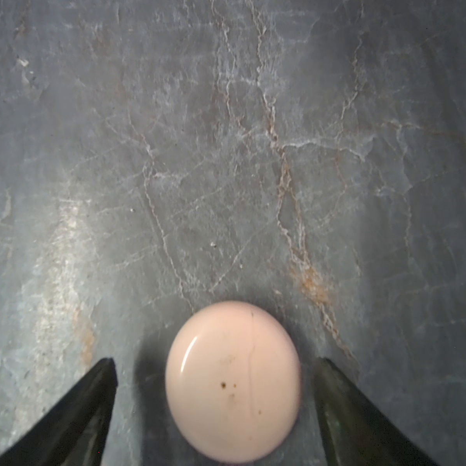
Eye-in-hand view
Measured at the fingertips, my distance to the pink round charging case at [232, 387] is 0.9 cm.
